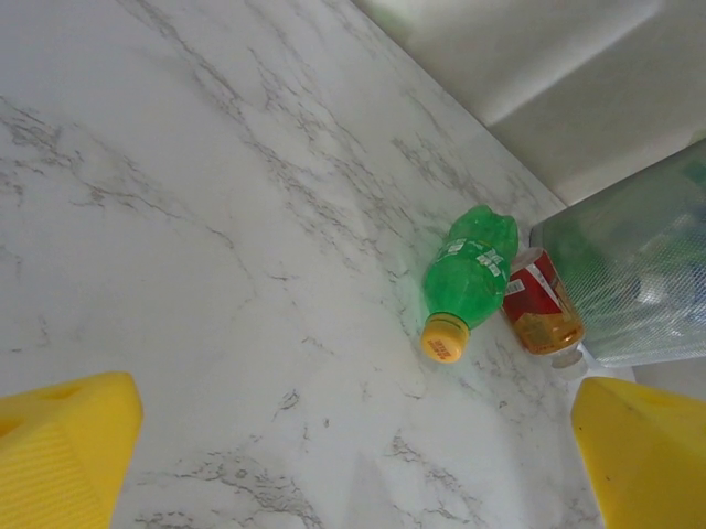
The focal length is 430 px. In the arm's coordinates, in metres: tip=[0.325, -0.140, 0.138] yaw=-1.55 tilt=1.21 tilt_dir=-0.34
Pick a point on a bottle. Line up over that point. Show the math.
Bottle: pixel (467, 276)
Going straight down, the gripper lands at: (141, 450)
Gap right in the image ≈ 0.183 m
Gap up in the image ≈ 0.135 m
Image right, in the arm's axes = (cos(yaw), sin(yaw)) = (cos(-1.55), sin(-1.55)) = (0.021, -1.000)
Image up, in the arm's axes = (-sin(yaw), cos(yaw)) = (1.000, 0.021)
Move = gap right × image right + gap up × image up = 0.183 × (0.021, -1.000) + 0.135 × (1.000, 0.021) = (0.139, -0.180) m
Target = tip + move = (0.325, -0.140) + (0.139, -0.180) = (0.464, -0.320) m
Distance to move = √(0.139² + (-0.180)²) = 0.227 m
Lined up to begin with (within 0.02 m)? 0.227 ≥ 0.02, so no
